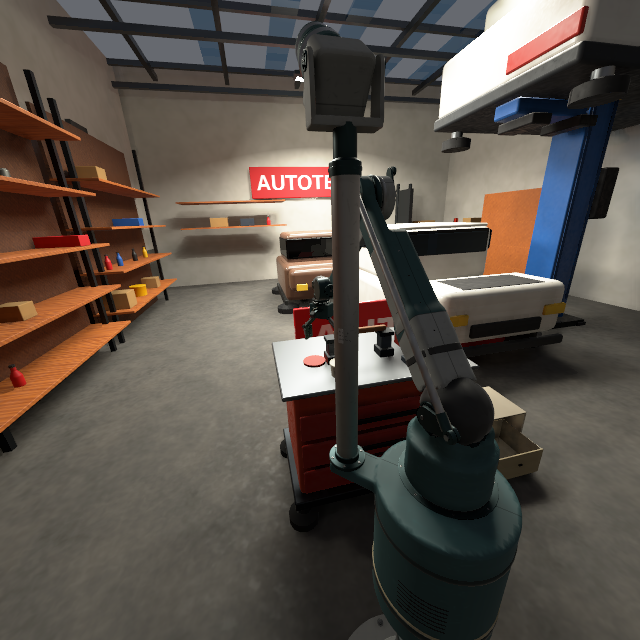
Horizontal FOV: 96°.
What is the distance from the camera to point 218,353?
3.92 m

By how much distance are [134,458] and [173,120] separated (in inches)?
316.90

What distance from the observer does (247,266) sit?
337.35 inches

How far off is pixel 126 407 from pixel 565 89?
19.021 feet

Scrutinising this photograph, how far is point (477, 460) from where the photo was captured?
548 millimetres

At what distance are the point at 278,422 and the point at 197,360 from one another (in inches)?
69.92

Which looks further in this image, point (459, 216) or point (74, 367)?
point (459, 216)

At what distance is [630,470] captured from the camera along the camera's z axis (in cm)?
193.4

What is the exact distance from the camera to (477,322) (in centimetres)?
296.9

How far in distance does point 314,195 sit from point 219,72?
3.45 metres

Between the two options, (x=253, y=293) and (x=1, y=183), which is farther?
(x=253, y=293)

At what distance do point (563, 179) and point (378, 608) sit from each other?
5.14 metres

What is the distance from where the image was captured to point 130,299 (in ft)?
14.45

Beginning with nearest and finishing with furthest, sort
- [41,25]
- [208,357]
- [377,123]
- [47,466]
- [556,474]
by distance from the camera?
[377,123] < [556,474] < [47,466] < [208,357] < [41,25]

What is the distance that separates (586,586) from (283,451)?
1.75m

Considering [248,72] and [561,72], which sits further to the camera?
[248,72]

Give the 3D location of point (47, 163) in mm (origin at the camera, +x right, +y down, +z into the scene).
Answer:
(-3355, -1927, 3499)

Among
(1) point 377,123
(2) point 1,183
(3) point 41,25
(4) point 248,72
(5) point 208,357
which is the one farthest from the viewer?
(4) point 248,72

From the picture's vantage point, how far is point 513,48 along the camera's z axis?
10.472 feet

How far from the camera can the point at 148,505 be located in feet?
5.98

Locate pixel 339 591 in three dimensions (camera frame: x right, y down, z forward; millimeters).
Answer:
(94, 1305, 1366)

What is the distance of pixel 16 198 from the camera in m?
2.96

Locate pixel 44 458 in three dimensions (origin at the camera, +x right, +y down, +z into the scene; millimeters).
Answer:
(-2164, 1088, 2233)
